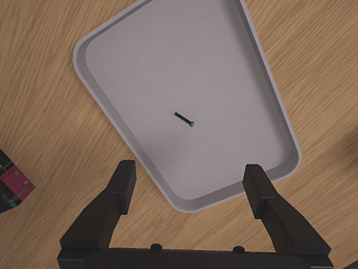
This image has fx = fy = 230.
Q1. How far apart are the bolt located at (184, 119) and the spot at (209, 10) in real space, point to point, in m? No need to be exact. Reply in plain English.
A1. As the crow flies, the bolt located at (184, 119) to the spot at (209, 10) is 0.11 m.

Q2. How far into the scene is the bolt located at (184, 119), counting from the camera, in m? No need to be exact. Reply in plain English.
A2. Looking through the camera, the bolt located at (184, 119) is about 0.26 m away.

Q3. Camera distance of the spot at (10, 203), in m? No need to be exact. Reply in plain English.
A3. The spot at (10, 203) is at a depth of 0.28 m.

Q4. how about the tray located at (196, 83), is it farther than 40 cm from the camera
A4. no

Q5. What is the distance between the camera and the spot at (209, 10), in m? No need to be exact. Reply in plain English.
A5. From where the picture was taken, the spot at (209, 10) is about 0.21 m away.

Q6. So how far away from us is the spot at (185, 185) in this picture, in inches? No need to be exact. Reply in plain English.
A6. In this image, the depth of the spot at (185, 185) is roughly 12 in.

